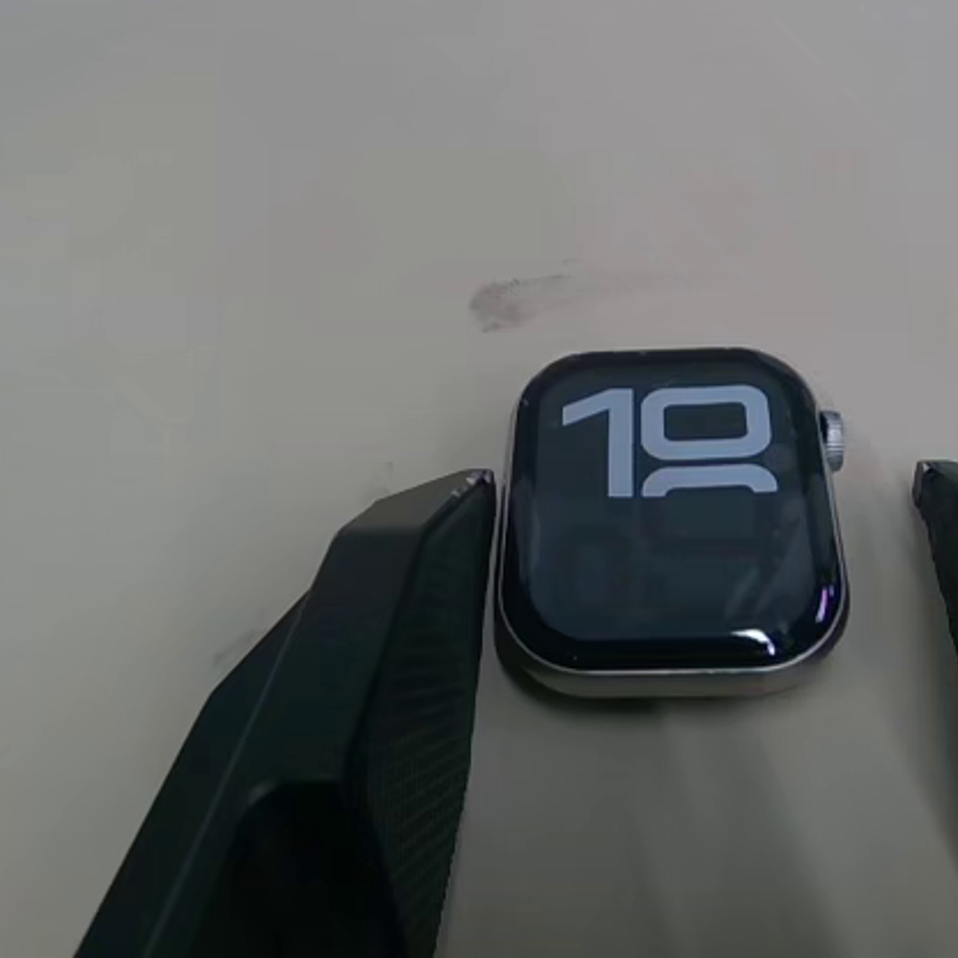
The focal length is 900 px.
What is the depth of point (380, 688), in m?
0.064
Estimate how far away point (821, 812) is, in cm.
8.6
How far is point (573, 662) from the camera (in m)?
0.083
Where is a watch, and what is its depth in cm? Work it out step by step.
Pixel: (671, 550)
Endpoints: (501, 522), (837, 522)
Span in pixels = 837 - 501 = 336 px
True span ≈ 3.5 cm
Depth = focal length × true span / span in pixels = 900 × 3.5 / 336 = 9.4 cm
